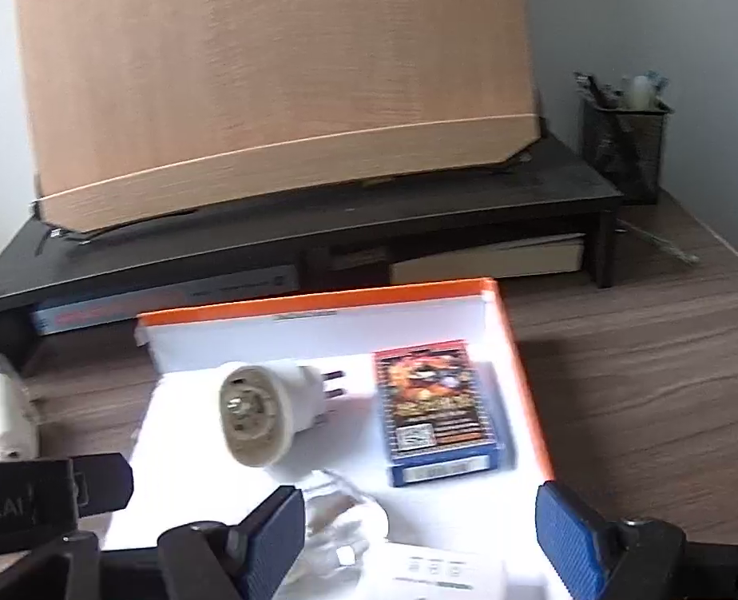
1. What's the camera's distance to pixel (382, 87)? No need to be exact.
Approximately 41 centimetres.
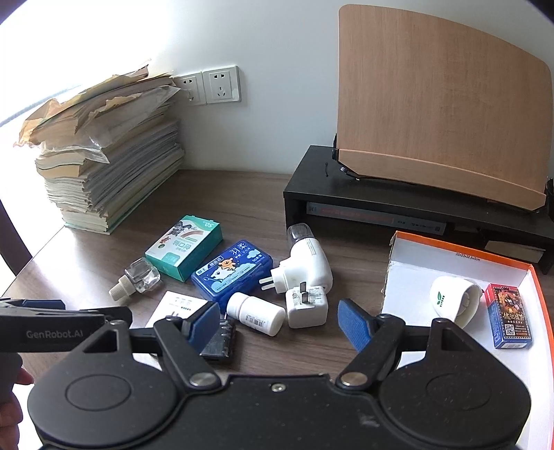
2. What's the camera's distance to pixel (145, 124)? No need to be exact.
Approximately 48 centimetres.
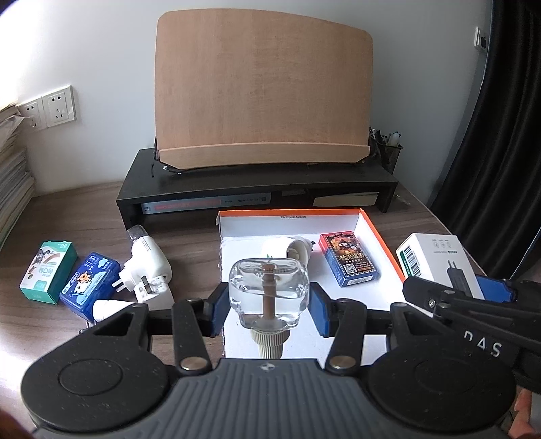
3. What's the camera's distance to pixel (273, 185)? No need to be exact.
Approximately 38 centimetres.
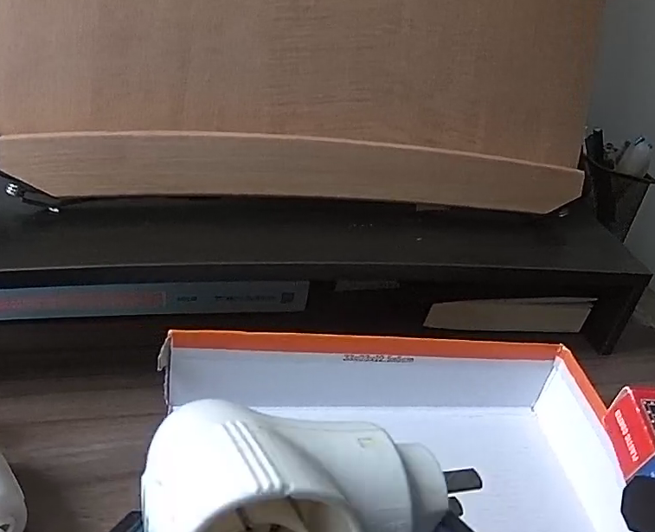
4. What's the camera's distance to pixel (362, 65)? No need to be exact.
Approximately 38 centimetres.
